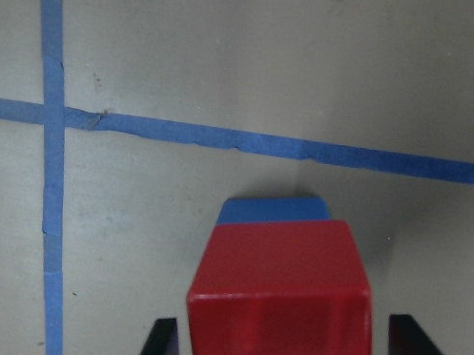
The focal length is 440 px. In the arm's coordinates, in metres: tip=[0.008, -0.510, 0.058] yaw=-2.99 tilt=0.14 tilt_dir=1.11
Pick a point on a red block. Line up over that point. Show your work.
Red block: at (279, 308)
Where the gripper would land: (281, 334)
Offset right in the image: about 0.001 m
Offset up in the image: about 0.030 m
Image right, in the arm's axes = (cos(yaw), sin(yaw)) = (cos(-2.99), sin(-2.99)) = (-0.989, -0.151)
Image up, in the arm's axes = (-sin(yaw), cos(yaw)) = (0.151, -0.989)
Move = offset right * image right + offset up * image up = 0.001 * (-0.989, -0.151) + 0.030 * (0.151, -0.989) = (0.004, -0.030) m
Target = tip + move = (0.008, -0.510) + (0.004, -0.030) = (0.012, -0.540) m
Distance to move = sqrt(0.004^2 + (-0.030)^2) = 0.030 m
Lined up to begin with (within 0.02 m)? 0.030 >= 0.02, so no
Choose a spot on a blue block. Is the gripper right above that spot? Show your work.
Blue block: at (292, 208)
Where the gripper would land: (281, 334)
Offset right in the image: about 0.005 m
Offset up in the image: about 0.033 m
Image right, in the arm's axes = (cos(yaw), sin(yaw)) = (cos(-2.99), sin(-2.99)) = (-0.989, -0.151)
Image up, in the arm's axes = (-sin(yaw), cos(yaw)) = (0.151, -0.989)
Move = offset right * image right + offset up * image up = 0.005 * (-0.989, -0.151) + 0.033 * (0.151, -0.989) = (0.000, -0.033) m
Target = tip + move = (0.008, -0.510) + (0.000, -0.033) = (0.008, -0.543) m
Distance to move = sqrt(0.000^2 + (-0.033)^2) = 0.033 m
Lined up (within 0.02 m)? 0.033 >= 0.02, so no
